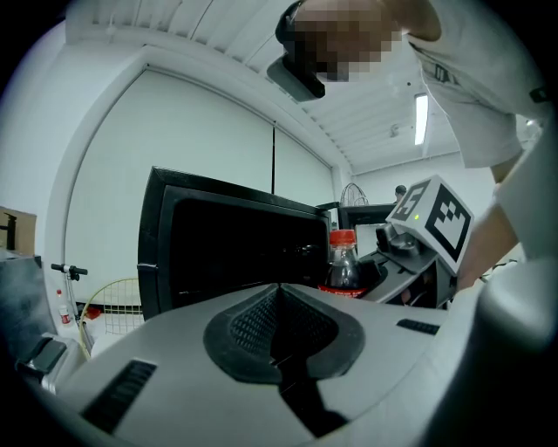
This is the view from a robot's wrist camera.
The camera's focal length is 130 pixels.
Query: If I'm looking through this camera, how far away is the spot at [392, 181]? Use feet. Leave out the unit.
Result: 8
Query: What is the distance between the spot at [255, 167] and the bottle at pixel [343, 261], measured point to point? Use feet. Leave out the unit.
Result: 4
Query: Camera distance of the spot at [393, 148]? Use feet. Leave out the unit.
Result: 7
